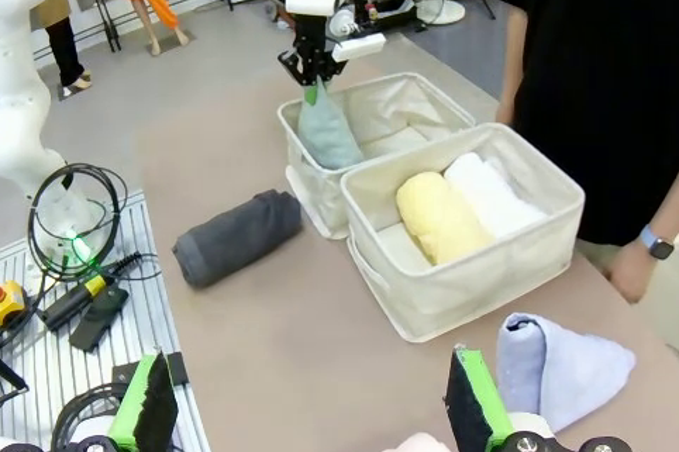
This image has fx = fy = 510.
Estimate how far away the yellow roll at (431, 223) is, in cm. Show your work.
Actual span ~ 9.3 cm
Opposite edges: (413, 236), (465, 200)
Span in the image = sqrt((465 - 413)**2 + (236 - 200)**2) = 63 px
Distance from the camera = focal length * actual span / span in the image = 510 * 9.3 / 63 = 75.3 cm
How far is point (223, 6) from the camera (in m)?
4.168
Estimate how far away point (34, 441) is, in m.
0.756
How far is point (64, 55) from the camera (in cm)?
317.2
